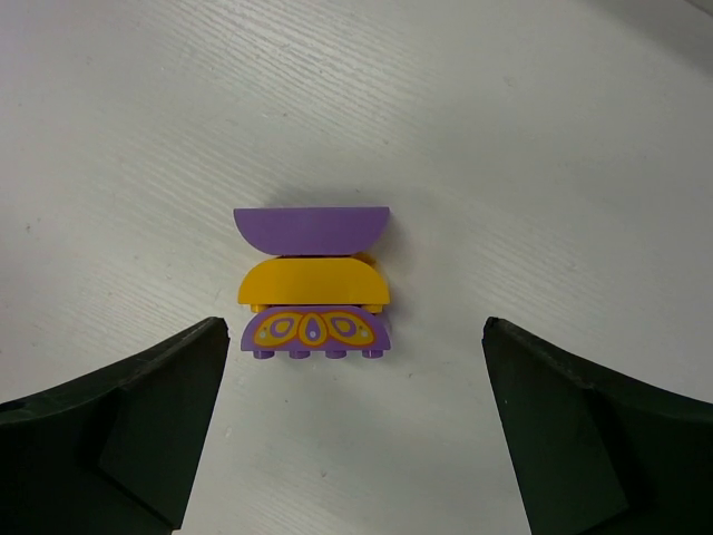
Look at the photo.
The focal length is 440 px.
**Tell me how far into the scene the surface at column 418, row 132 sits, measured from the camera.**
20.2cm.

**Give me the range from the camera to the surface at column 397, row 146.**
20.3cm.

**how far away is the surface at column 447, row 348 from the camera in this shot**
21.3cm.

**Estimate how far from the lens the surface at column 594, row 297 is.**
20.4cm.

